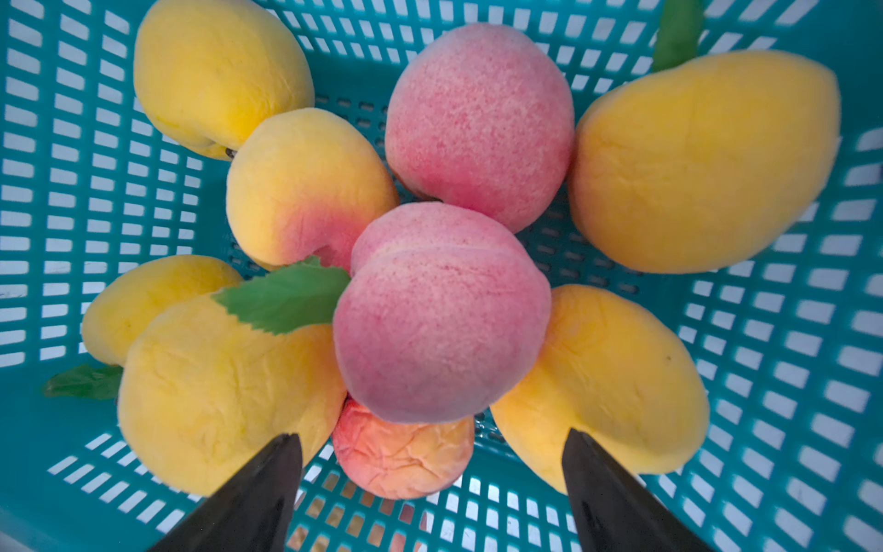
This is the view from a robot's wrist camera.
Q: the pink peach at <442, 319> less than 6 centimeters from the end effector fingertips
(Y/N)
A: Y.
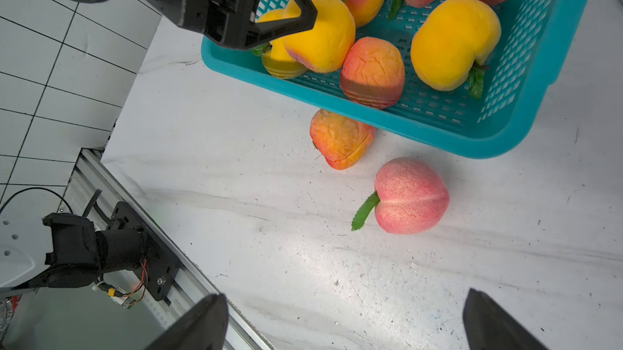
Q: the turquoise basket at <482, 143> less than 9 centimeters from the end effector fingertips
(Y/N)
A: N.
